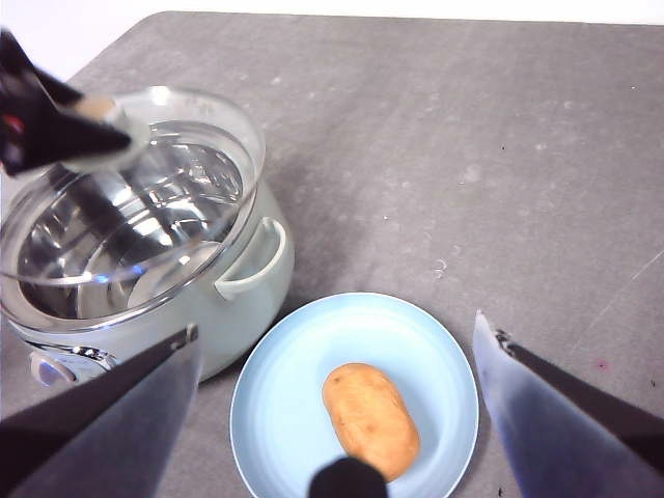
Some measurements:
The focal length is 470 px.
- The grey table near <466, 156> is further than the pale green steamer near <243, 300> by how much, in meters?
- 0.172m.
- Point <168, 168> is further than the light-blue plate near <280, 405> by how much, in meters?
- 0.079m.
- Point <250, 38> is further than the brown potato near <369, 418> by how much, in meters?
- 0.500m.
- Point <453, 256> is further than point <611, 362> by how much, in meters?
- 0.092m.
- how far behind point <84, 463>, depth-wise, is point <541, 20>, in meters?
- 0.612m.
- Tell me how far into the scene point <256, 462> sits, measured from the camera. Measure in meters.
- 0.370m.
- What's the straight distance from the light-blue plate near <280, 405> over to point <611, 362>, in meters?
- 0.272m.
